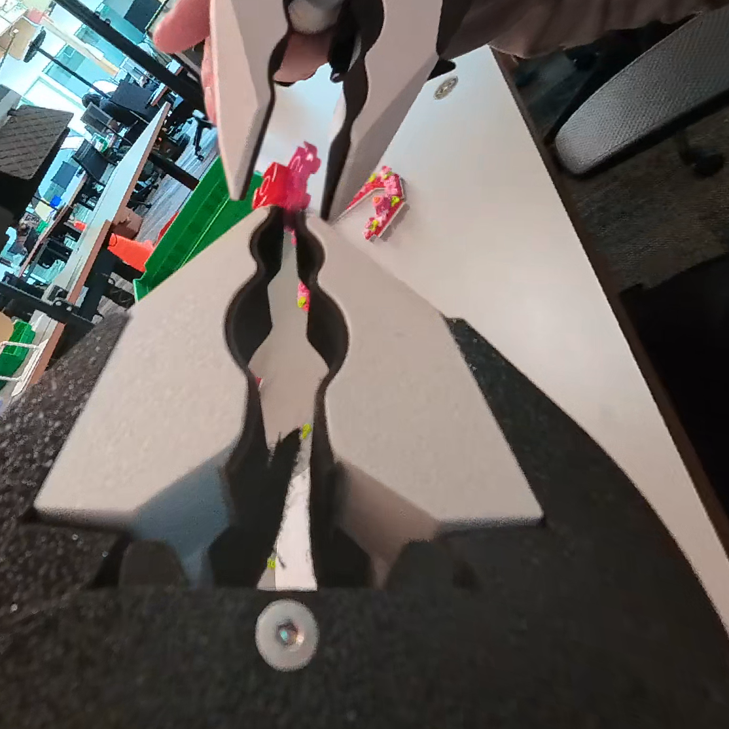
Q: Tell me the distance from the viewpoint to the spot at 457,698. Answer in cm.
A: I'd estimate 5.4 cm.
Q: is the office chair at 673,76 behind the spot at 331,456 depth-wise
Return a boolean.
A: true
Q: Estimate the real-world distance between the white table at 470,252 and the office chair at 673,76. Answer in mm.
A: It's about 199 mm.
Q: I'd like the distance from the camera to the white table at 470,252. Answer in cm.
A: Close to 48.2 cm.
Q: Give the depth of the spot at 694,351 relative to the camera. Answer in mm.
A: About 441 mm from the camera.
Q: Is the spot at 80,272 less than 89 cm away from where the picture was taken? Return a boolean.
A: false
